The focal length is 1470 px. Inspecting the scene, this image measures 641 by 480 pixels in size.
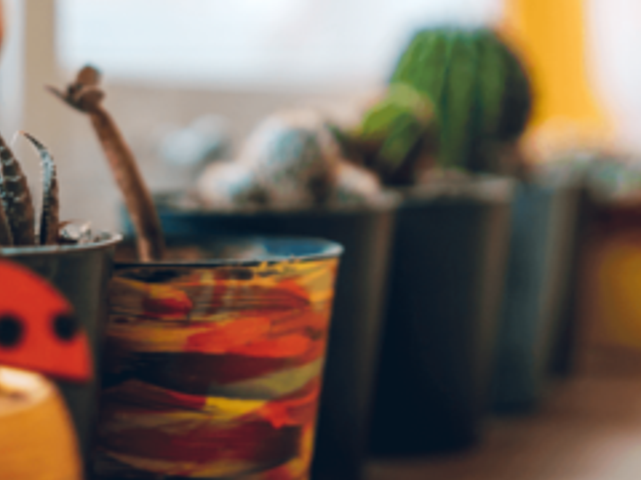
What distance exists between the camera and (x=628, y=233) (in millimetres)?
1284

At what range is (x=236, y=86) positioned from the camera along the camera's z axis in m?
1.21

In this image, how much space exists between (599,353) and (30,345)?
0.92 metres

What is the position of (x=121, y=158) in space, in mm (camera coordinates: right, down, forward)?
(-84, -34, 614)

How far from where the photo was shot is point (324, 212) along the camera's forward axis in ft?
2.23

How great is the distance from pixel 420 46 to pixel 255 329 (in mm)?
572

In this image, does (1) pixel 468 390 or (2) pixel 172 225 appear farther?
(1) pixel 468 390

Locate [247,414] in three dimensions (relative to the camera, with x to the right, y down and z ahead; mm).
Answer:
(-29, 68, 576)

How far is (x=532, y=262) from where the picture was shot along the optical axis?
1.01 metres

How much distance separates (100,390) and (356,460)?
207 millimetres

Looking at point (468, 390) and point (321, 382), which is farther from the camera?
point (468, 390)

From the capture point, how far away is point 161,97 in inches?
42.4

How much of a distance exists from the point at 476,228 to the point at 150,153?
1.03ft

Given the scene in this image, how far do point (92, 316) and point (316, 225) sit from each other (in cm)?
20

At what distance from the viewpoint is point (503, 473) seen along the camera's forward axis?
2.64 ft

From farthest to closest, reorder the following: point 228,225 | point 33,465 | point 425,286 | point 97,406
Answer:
point 425,286 > point 228,225 > point 97,406 > point 33,465

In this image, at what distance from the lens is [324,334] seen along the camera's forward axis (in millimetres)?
609

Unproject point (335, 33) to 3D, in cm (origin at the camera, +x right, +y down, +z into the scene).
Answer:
(2, -23, 165)

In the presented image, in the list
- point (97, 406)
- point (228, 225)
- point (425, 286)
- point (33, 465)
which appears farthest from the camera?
point (425, 286)

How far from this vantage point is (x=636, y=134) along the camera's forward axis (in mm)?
1653

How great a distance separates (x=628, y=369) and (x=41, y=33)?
58cm

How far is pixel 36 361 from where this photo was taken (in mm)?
430

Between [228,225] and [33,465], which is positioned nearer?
[33,465]
